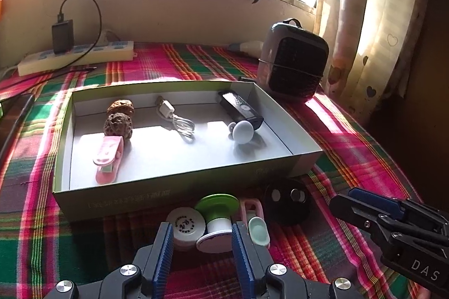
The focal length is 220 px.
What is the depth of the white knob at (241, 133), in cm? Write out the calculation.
Actual size: about 2.6 cm
Opposite edges: (234, 141), (250, 124)
Size in the image = sqrt((250 - 234)^2 + (141 - 124)^2) = 23 px
Depth = focal length * actual size / size in the image = 220 * 2.6 / 23 = 24.9 cm
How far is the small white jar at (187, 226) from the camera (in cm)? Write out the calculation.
Actual size: about 2.9 cm
Opposite edges: (182, 207), (194, 248)
Size in the image = sqrt((194 - 182)^2 + (248 - 207)^2) = 43 px
Depth = focal length * actual size / size in the image = 220 * 2.9 / 43 = 14.8 cm
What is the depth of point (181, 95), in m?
0.265
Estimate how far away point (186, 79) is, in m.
0.342
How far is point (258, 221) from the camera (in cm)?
15.1
